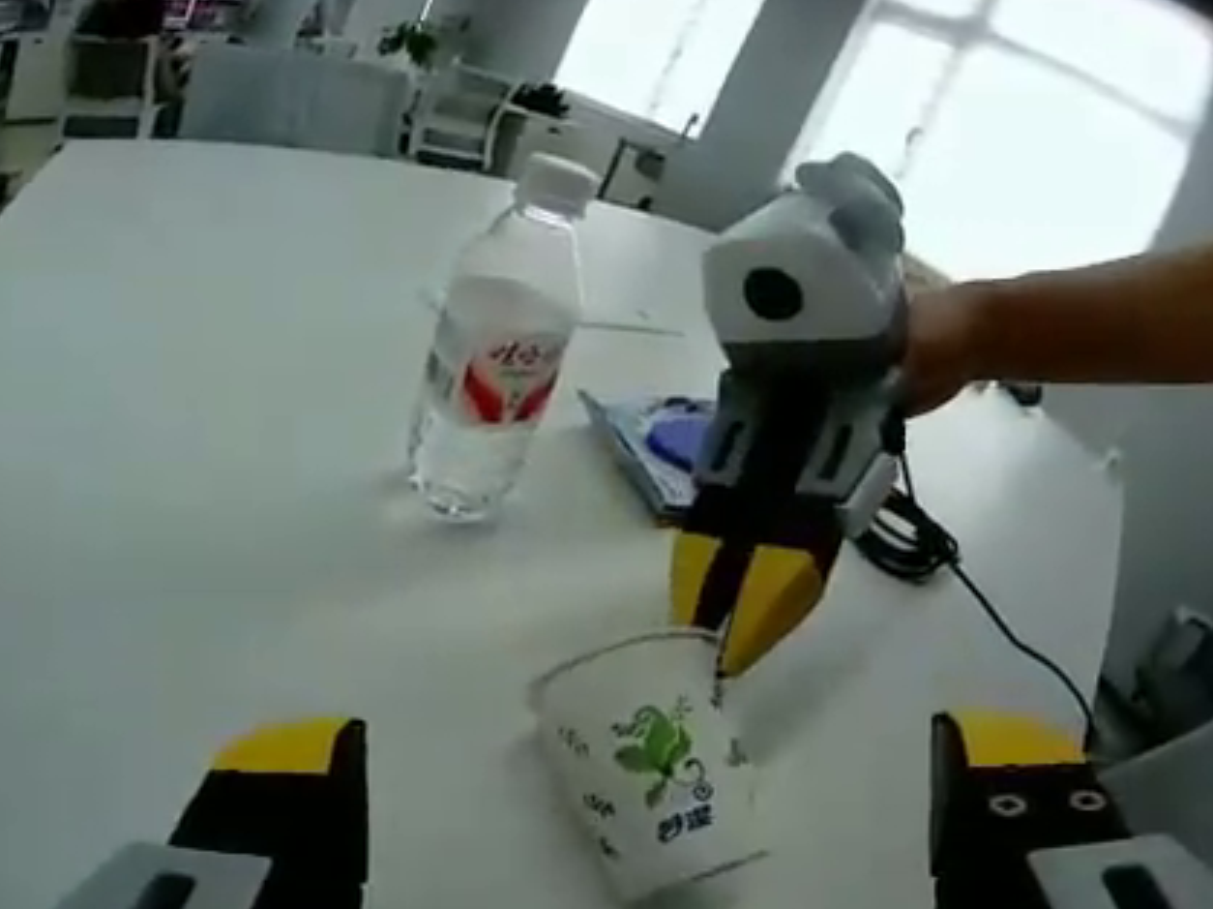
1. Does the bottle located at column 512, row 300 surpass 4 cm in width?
Yes.
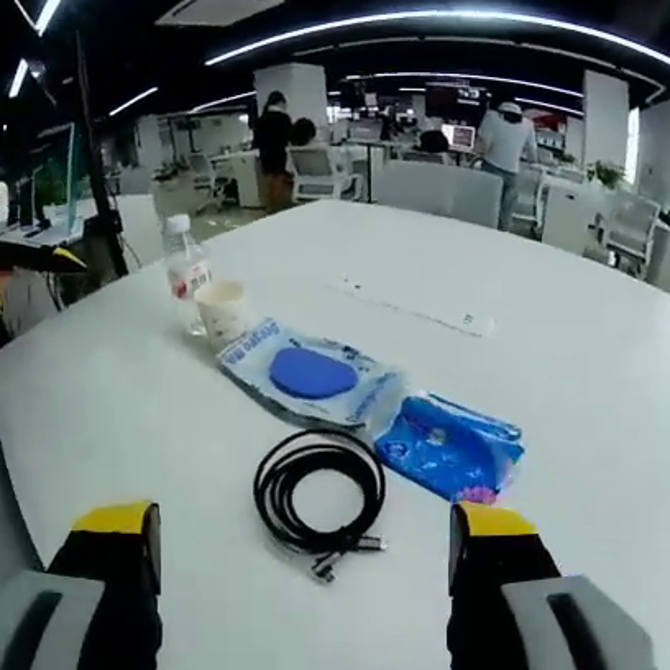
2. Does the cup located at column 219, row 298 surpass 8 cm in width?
No.
